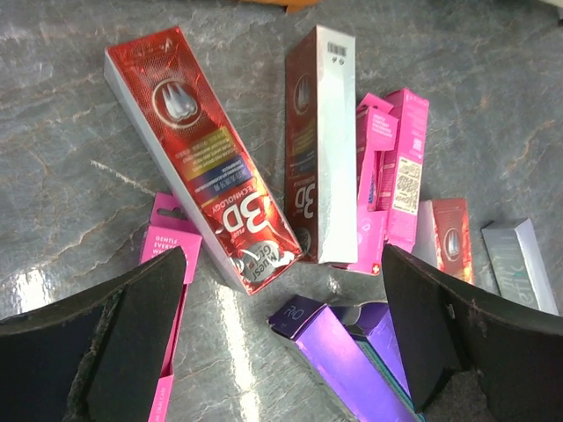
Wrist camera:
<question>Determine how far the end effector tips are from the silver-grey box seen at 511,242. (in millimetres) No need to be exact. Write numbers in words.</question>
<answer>three hundred eighty-seven millimetres</answer>
